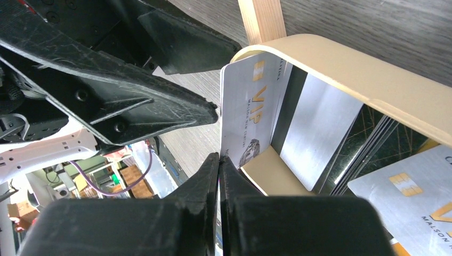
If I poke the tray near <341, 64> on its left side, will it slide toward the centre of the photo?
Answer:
no
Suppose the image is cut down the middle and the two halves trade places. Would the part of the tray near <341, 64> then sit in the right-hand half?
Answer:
no
